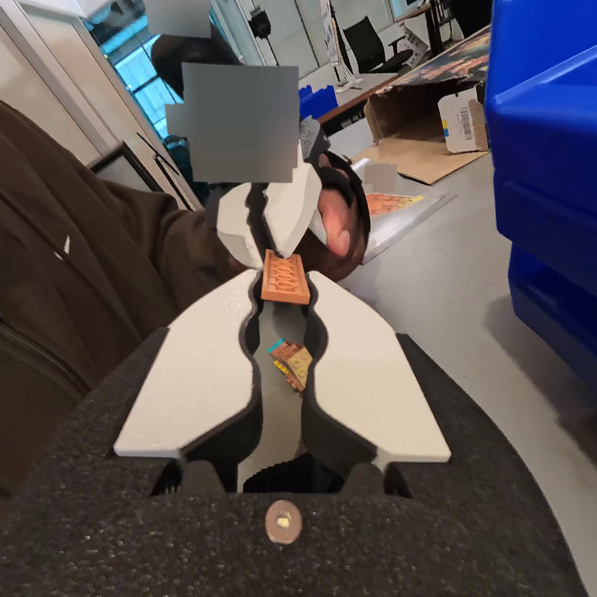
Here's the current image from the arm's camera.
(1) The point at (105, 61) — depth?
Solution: 137.1 in
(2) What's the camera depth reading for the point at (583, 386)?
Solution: 6.1 in
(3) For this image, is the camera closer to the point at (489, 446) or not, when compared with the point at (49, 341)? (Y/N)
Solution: Y
